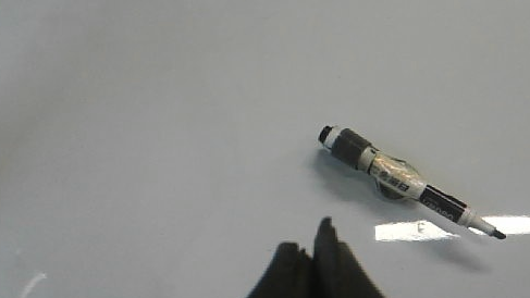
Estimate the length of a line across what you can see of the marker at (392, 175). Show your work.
True span ≈ 11.2 cm
Opposite edges: (324, 128), (462, 225)
Span in the image = sqrt((462 - 324)^2 + (225 - 128)^2) = 169 px
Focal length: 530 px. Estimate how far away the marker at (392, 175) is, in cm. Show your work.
Distance = focal length * true span / span in the image = 530 * 11.2 / 169 = 35.1 cm
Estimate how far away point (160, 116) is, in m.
0.400
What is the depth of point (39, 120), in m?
0.404
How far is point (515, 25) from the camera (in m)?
0.403
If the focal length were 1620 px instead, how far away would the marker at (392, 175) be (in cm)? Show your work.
Distance = focal length * true span / span in the image = 1620 * 11.2 / 169 = 107.4 cm
